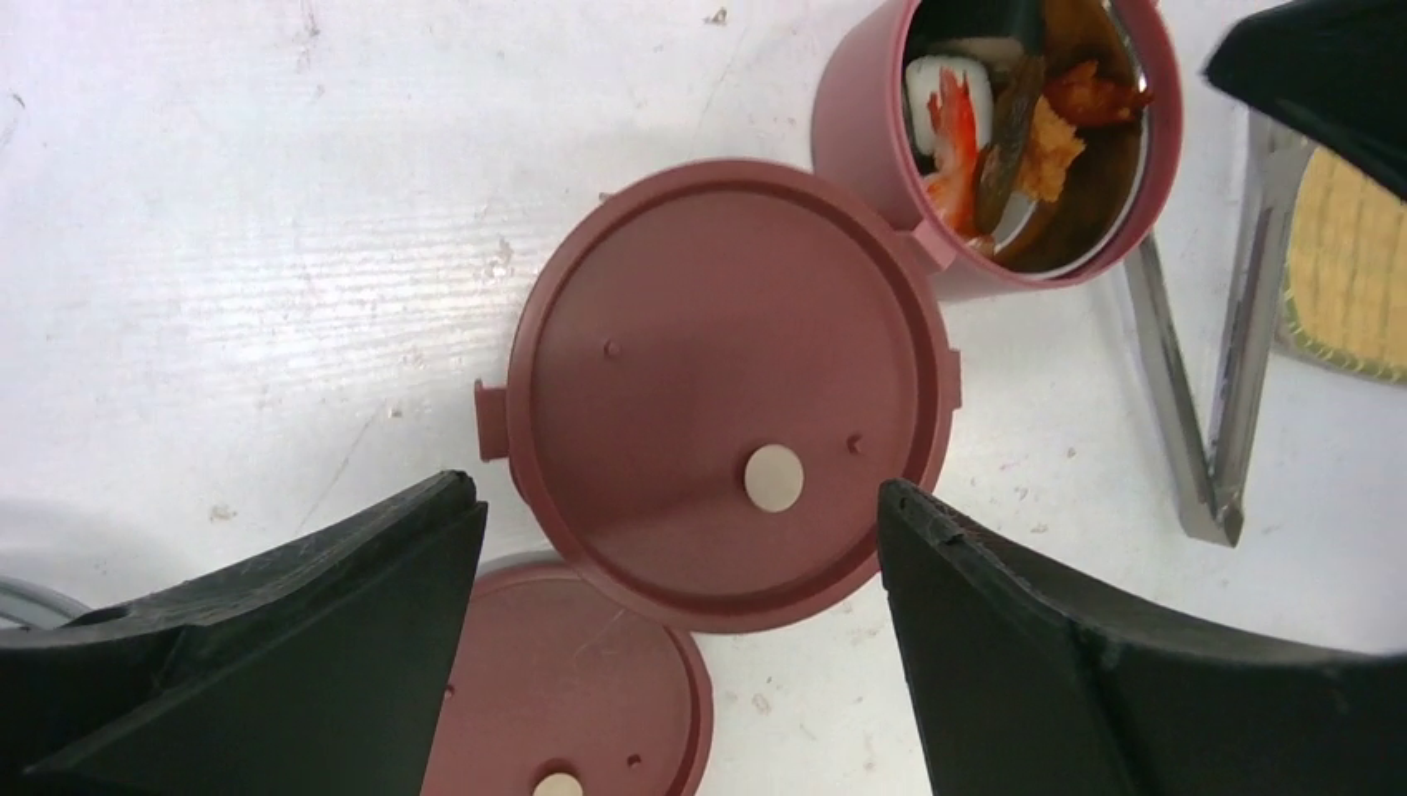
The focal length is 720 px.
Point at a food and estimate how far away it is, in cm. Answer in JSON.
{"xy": [1097, 103], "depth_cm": 32.1}
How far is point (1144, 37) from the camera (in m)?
0.305
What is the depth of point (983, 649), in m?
0.092
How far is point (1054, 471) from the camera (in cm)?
38.1
